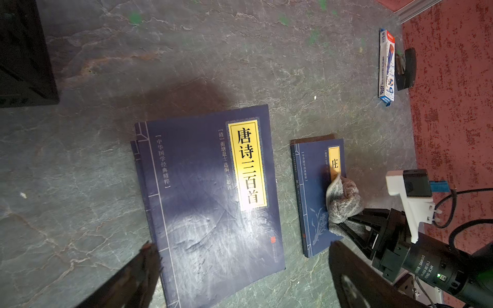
end effector approach distance the fuzzy grey cloth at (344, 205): 15.9 cm
lateral correction for the dark-blue book at (206, 161): Left
the dark-blue book at (206, 161) along-axis offset from the fingertips: 9.3 cm
the fuzzy grey cloth lateral offset from jaws: Right 16.9 cm
